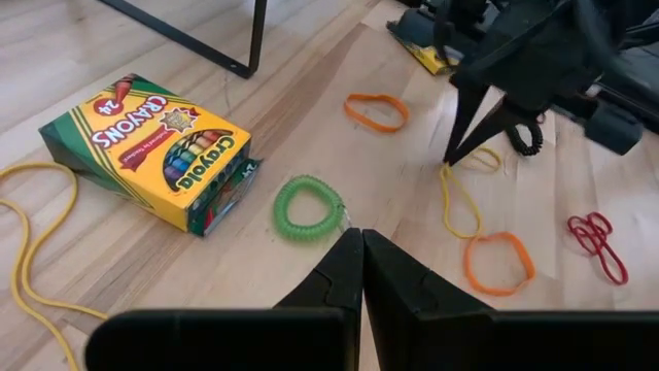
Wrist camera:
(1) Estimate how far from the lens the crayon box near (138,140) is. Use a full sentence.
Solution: In this image, the depth of the crayon box near (138,140) is roughly 20.0 cm.
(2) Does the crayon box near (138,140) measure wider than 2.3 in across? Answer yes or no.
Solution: Yes.
